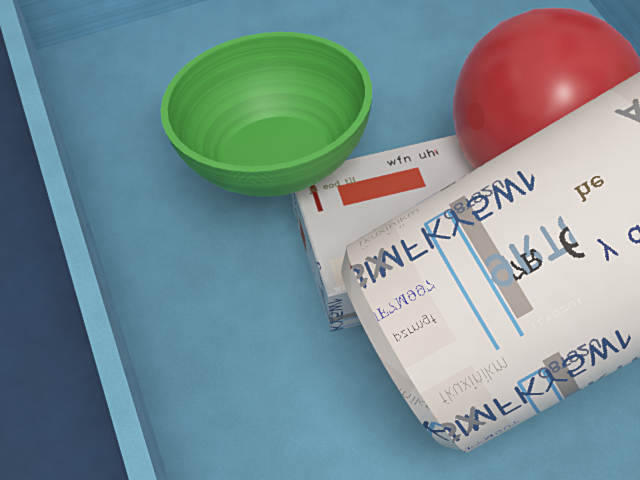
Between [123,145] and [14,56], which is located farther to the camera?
[123,145]

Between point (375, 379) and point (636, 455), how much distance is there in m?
0.105

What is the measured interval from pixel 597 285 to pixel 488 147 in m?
0.104

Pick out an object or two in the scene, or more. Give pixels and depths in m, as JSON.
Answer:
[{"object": "bowl", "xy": [268, 112], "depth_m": 0.462}]

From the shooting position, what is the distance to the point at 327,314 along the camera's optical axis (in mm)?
424

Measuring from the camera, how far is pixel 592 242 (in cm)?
31.7

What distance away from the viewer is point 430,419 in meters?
0.334

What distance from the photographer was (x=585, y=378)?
1.112 feet

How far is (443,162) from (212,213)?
109 mm

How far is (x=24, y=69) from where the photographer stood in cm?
42.7

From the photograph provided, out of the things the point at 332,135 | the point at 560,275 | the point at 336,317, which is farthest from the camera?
the point at 332,135

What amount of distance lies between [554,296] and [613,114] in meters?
0.064

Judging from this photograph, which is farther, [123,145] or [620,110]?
[123,145]

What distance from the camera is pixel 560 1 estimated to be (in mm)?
540

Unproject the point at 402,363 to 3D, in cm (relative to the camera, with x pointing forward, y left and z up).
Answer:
(32.6, -2.7, -4.0)

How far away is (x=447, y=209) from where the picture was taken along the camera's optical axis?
1.120 ft

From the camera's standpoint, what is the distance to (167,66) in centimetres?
52.6

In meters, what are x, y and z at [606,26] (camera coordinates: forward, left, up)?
(0.404, -0.114, 0.085)
